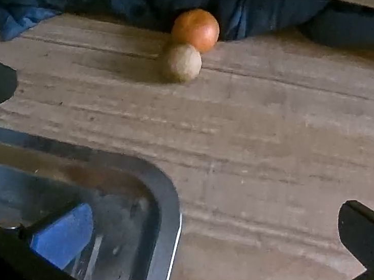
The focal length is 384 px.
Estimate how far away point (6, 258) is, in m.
0.068
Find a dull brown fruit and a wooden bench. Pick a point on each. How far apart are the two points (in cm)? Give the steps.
Dull brown fruit: at (182, 62), depth ≈ 23.4 cm
Wooden bench: at (313, 149), depth ≈ 22.2 cm
Gap in the image plane ≈ 9.5 cm
Depth gap = 23.4 - 22.2 = 1.2 cm
Distance = sqrt(gap in the image plane^2 + depth gap^2) = sqrt(9.5^2 + 1.2^2) = 9.6 cm
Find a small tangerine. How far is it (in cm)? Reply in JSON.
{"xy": [196, 30], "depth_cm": 24.8}
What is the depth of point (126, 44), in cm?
27.3
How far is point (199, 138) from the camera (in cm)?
22.9
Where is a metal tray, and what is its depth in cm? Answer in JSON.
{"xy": [168, 210], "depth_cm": 19.0}
